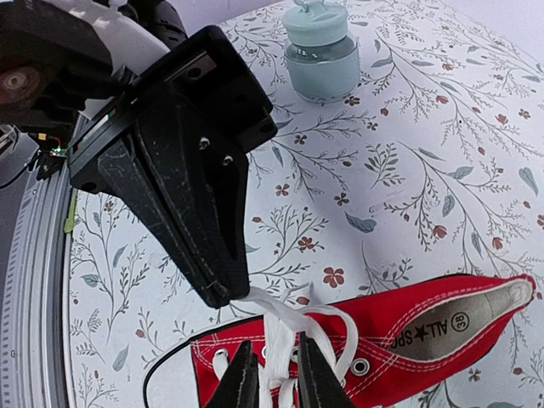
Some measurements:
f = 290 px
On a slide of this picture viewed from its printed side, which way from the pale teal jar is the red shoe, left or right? Right.
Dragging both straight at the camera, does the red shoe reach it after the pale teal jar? No.
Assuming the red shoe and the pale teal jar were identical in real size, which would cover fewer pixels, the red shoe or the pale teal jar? The pale teal jar.
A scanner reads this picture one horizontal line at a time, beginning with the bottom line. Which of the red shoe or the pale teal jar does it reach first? The red shoe.
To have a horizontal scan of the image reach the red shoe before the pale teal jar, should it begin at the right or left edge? Right.
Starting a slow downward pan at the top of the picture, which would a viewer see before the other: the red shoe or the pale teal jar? The pale teal jar.
